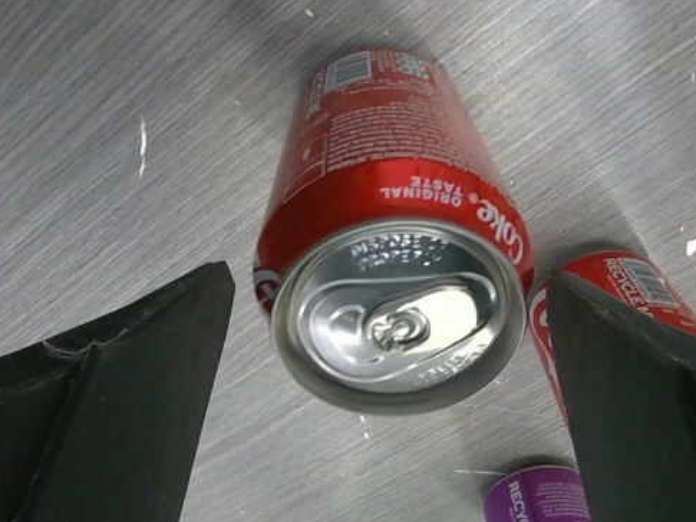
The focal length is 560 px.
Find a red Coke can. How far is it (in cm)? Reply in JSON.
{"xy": [393, 270], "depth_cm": 11.2}
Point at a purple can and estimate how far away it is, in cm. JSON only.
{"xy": [537, 506], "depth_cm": 29.9}
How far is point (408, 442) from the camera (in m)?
0.312
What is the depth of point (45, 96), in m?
0.203
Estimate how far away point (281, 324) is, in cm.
11.6
